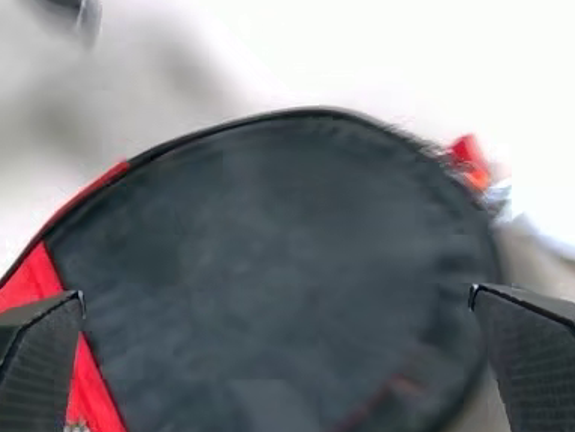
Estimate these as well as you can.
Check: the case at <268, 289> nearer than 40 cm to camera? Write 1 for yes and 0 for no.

1

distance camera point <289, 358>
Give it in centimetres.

roughly 21.2 cm

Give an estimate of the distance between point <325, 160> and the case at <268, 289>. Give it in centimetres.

roughly 6.3 cm

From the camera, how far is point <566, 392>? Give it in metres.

roughly 0.080 m

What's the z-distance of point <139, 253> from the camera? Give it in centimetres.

roughly 24.1 cm

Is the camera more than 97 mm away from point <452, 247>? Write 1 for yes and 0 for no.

1

